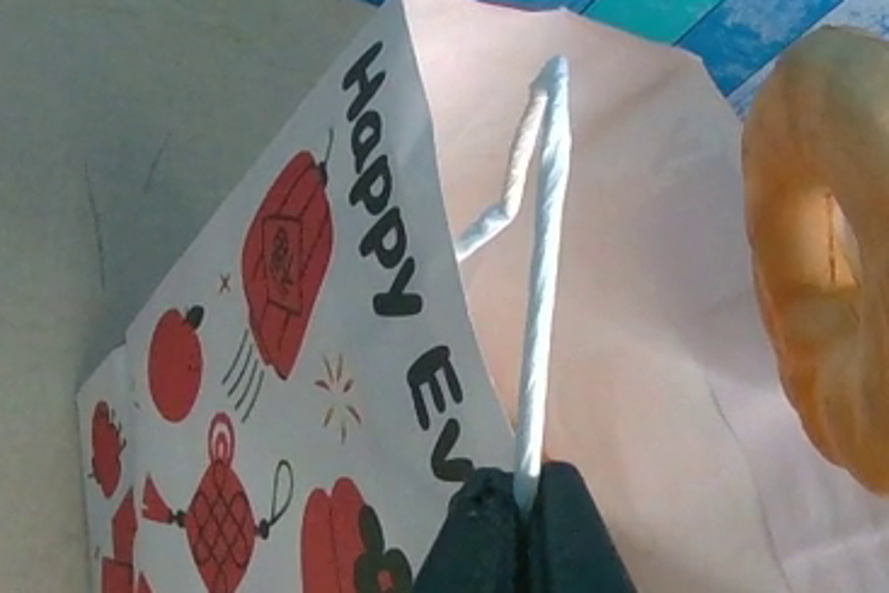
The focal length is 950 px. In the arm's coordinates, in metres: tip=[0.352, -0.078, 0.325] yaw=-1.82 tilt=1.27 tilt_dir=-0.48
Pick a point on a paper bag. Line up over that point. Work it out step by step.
Paper bag: at (287, 417)
Spot straight below the gripper: below the picture
Gap right in the picture ≈ 0.025 m
Gap up in the picture ≈ 0.077 m
Picture right, in the arm's axes = (cos(yaw), sin(yaw)) = (cos(-1.82), sin(-1.82)) = (-0.247, -0.969)
Picture up, in the arm's axes = (-sin(yaw), cos(yaw)) = (0.969, -0.247)
Move = gap right × picture right + gap up × picture up = 0.025 × (-0.247, -0.969) + 0.077 × (0.969, -0.247) = (0.068, -0.043) m
Goal = tip + move = (0.352, -0.078) + (0.068, -0.043) = (0.420, -0.121) m
Length of the move = √(0.068² + (-0.043)²) = 0.080 m
Already lined up (within 0.02 m)? 0.080 ≥ 0.02, so no
